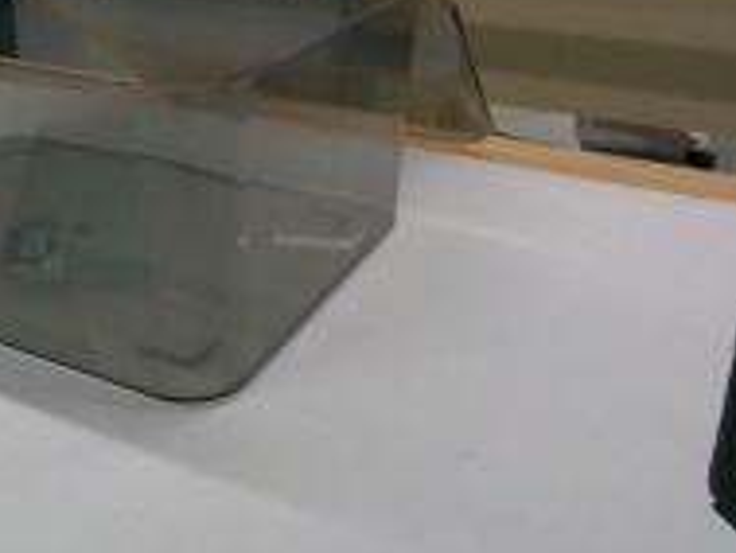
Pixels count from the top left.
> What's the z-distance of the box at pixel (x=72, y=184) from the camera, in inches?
About 8.8 inches from the camera.
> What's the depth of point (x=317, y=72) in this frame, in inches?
Roughly 9.8 inches.
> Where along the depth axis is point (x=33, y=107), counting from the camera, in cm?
Around 21.7 centimeters.
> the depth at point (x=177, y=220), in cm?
Estimated at 22.0 centimeters.
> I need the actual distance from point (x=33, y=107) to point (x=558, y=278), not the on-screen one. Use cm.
The distance is about 20.3 centimeters.
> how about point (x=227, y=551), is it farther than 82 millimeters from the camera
yes
